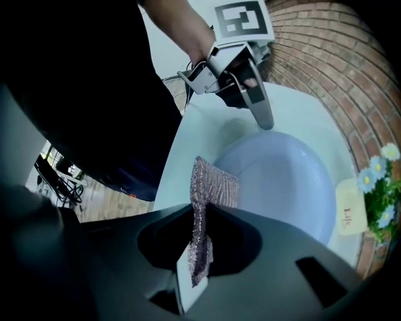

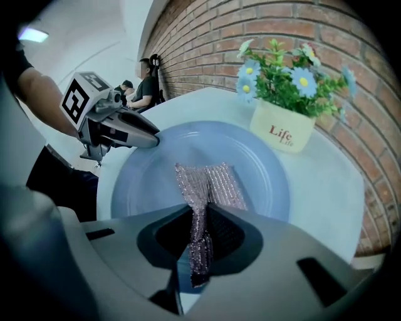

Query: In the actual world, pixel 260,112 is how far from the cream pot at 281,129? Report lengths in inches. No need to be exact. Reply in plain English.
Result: approx 2 in
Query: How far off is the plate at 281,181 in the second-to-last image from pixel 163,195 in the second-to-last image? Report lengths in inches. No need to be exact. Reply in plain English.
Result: About 8 in apart.
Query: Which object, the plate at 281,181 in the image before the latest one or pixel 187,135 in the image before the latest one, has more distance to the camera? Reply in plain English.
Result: Pixel 187,135 in the image before the latest one, I'd say.
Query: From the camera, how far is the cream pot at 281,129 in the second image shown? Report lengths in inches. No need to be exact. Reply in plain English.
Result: I'd estimate 5 in.
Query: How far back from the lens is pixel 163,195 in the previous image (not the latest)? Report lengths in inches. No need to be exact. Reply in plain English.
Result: Roughly 6 in from the viewpoint.
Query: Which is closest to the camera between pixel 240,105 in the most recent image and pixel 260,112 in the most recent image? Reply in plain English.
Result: Pixel 260,112 in the most recent image is closest.
